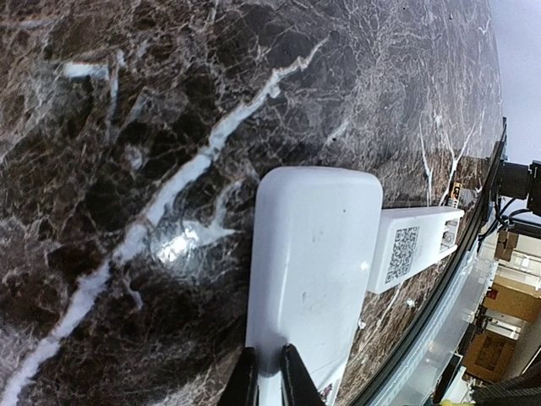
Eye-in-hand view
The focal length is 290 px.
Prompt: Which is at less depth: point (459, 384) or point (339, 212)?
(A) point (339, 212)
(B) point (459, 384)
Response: (A) point (339, 212)

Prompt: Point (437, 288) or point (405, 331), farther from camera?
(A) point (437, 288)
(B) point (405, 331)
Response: (A) point (437, 288)

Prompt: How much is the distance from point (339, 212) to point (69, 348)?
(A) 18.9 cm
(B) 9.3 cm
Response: (B) 9.3 cm

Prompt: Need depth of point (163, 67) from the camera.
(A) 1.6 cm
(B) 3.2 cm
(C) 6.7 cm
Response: (C) 6.7 cm

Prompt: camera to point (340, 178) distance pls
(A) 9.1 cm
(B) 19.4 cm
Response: (A) 9.1 cm

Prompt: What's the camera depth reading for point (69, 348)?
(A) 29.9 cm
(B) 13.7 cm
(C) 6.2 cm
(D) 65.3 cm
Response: (C) 6.2 cm

